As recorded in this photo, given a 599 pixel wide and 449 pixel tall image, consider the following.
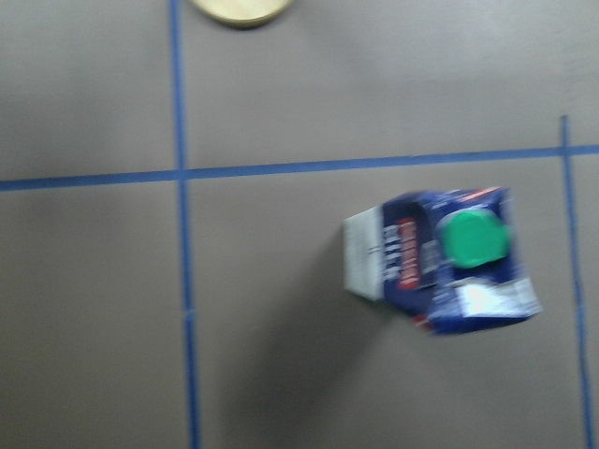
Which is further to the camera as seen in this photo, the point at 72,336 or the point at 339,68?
the point at 339,68

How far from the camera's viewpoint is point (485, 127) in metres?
0.454

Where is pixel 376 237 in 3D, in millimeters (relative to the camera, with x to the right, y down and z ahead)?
(59, 8, 336)

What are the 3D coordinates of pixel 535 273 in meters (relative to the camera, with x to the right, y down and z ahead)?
(0.244, 0.048, 0.451)

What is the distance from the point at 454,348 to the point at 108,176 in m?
0.381

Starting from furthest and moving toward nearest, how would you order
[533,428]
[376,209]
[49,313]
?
[533,428] > [49,313] > [376,209]

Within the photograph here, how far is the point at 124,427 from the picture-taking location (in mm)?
407

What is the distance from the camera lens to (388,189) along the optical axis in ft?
1.448

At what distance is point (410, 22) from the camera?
1.484ft

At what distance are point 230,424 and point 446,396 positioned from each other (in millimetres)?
215

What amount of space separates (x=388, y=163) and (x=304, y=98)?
4.22 inches

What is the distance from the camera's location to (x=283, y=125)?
435mm

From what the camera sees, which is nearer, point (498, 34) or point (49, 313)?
point (49, 313)

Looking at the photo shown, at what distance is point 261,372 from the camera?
421 mm

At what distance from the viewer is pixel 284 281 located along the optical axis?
42.7 cm

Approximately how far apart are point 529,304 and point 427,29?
0.327m

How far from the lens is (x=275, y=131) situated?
434mm

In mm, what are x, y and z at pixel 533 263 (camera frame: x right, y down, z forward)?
(242, 38, 451)

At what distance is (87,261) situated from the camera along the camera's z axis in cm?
41.1

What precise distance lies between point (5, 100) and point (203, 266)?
24.5 cm

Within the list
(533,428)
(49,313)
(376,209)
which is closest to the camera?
(376,209)

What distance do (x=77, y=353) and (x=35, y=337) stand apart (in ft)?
0.135
